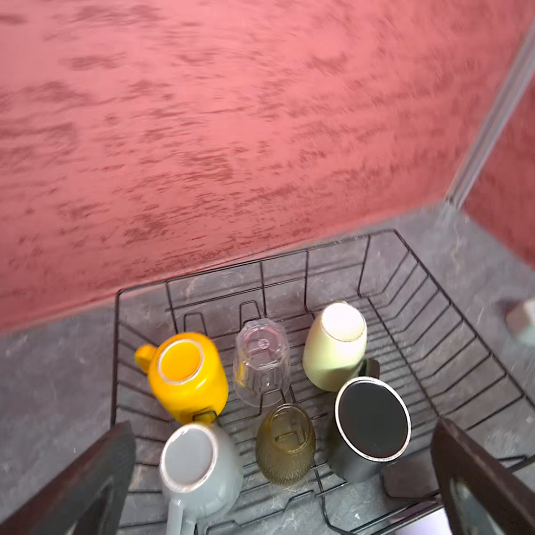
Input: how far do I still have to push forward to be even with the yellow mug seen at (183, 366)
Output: Approximately 19.0 cm.
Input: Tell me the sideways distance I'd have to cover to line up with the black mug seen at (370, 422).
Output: Right: 9.2 cm.
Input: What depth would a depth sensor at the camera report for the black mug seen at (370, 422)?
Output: Approximately 31.3 cm.
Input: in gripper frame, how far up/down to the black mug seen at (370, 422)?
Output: Down: 19.0 cm.
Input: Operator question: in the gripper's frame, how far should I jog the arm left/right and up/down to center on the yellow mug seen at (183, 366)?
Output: Left: 11.1 cm and down: 15.9 cm.
